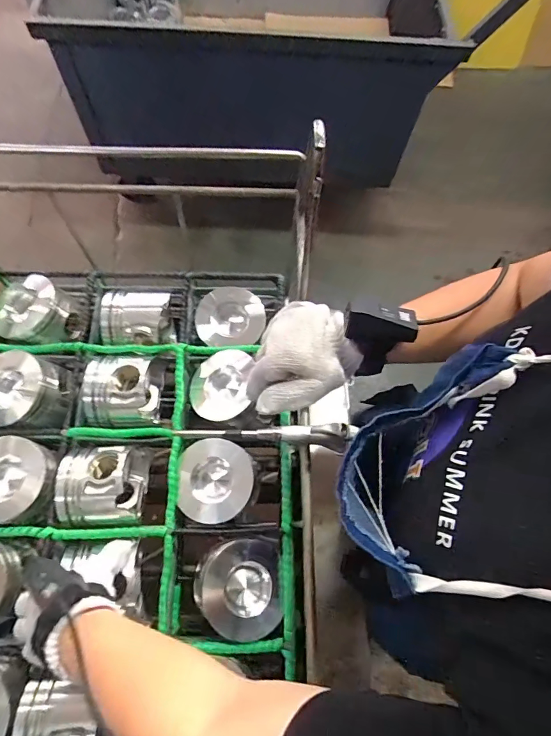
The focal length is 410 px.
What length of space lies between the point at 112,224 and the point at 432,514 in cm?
161.1

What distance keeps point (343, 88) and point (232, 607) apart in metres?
1.343

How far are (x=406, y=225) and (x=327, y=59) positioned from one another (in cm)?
84.2

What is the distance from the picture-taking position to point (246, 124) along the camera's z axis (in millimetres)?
1312

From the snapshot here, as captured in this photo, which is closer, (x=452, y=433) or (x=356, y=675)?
(x=452, y=433)

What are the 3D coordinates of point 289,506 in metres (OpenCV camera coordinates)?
(0.018, 0.183, 0.544)

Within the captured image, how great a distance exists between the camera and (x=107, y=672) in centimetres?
31.0

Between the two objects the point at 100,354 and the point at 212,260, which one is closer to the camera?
the point at 100,354

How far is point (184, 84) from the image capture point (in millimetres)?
1178

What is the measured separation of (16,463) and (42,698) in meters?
0.278

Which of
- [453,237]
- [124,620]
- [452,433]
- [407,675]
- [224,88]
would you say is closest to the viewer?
[452,433]

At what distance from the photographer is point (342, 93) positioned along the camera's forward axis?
1.222 m

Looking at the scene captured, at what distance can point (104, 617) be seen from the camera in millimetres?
367

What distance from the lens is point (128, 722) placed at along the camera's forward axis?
0.284 m

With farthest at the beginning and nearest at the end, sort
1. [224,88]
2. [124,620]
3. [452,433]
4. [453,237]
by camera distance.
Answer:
[453,237] → [224,88] → [124,620] → [452,433]

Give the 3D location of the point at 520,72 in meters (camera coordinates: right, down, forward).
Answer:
(1.091, -1.316, 1.828)

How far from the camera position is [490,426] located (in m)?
0.258

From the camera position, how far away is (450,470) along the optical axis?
261mm

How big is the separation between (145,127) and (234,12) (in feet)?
3.458

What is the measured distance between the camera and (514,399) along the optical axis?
0.255m

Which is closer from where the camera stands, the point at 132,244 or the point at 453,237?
the point at 132,244

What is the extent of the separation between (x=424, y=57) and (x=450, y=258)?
38.00 inches

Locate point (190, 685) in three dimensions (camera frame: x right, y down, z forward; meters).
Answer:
(-0.062, 0.231, 0.299)
